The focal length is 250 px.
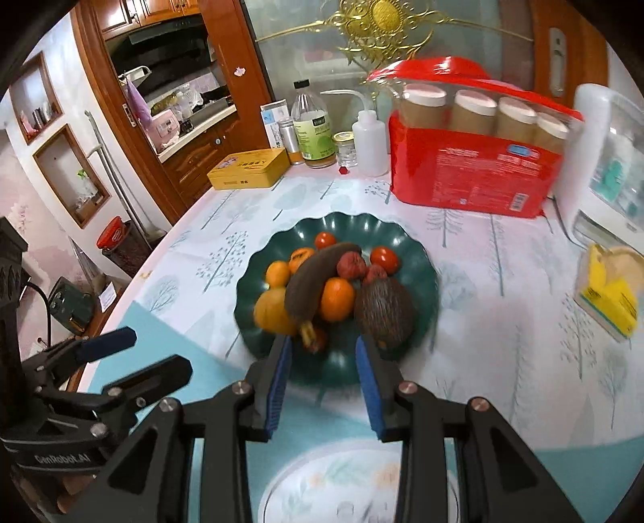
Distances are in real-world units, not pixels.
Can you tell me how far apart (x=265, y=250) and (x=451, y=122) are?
0.302 metres

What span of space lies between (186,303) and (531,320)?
1.574 feet

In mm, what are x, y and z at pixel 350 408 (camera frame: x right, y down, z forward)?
(27, 128, 215)

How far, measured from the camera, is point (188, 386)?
256 millimetres

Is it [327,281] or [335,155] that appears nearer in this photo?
[327,281]

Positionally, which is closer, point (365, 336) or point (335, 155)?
point (365, 336)

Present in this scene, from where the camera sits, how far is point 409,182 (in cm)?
33.2

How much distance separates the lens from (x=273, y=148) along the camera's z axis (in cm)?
50.4

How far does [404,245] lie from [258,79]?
514 mm

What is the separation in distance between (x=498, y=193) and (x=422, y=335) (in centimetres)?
25.5

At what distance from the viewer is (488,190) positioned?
0.939 feet

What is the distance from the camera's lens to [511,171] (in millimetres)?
244

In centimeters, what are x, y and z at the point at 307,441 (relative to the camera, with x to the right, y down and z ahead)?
(-1.5, 16.1, 20.2)

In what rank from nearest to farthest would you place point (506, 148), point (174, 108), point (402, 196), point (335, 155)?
point (506, 148), point (402, 196), point (335, 155), point (174, 108)

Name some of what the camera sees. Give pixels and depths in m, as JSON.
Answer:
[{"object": "yellow tin", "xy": [250, 168], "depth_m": 0.463}, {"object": "white squeeze bottle", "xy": [370, 143], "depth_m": 0.386}, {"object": "green-labelled bottle", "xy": [314, 133], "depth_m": 0.422}]

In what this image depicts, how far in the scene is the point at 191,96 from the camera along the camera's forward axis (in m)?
1.072

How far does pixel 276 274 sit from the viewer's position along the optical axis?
296mm

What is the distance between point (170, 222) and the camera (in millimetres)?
1134
